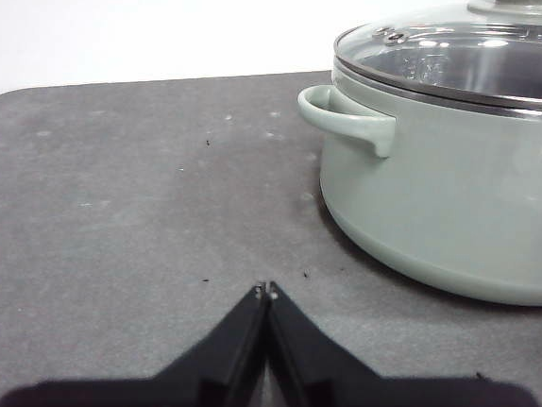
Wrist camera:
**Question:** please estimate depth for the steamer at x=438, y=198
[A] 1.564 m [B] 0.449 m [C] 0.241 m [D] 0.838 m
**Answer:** C

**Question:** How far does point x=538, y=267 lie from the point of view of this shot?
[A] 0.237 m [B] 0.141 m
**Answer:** A

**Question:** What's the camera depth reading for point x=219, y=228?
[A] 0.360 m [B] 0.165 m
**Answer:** A

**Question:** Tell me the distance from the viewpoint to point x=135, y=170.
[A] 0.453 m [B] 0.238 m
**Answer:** A

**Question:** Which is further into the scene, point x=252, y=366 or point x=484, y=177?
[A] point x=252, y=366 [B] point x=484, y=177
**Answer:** B

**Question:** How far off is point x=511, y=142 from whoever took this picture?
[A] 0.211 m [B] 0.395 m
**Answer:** A

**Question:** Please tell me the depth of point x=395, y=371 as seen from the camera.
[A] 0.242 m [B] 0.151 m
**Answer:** A

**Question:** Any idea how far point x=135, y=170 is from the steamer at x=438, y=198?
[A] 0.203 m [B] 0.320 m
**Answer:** B

